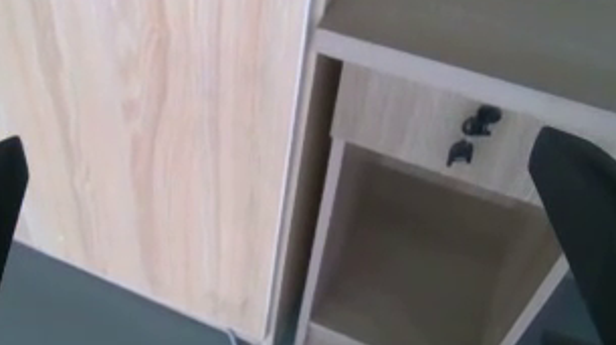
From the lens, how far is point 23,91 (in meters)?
0.764

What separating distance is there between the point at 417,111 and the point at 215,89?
0.657 ft

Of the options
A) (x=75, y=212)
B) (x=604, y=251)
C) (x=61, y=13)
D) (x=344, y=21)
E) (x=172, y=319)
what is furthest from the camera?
(x=172, y=319)

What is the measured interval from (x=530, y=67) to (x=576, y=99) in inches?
1.83

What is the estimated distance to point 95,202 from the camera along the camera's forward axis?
34.57 inches

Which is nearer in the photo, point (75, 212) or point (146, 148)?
point (146, 148)

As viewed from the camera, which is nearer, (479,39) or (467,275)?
(479,39)

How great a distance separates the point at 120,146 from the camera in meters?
0.777

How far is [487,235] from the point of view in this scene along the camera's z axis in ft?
3.653

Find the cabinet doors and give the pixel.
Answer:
[134, 51]

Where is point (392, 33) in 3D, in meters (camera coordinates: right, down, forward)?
(0.072, -0.121, 0.595)

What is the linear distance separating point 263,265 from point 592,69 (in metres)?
0.444

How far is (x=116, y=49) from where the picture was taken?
67.0cm

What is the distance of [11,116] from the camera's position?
0.807 meters

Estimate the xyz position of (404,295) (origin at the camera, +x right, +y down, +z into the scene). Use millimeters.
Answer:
(143, 189, 1030)

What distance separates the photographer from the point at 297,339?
39.64 inches

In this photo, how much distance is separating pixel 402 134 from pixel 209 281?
40.2cm

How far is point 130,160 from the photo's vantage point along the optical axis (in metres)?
0.789
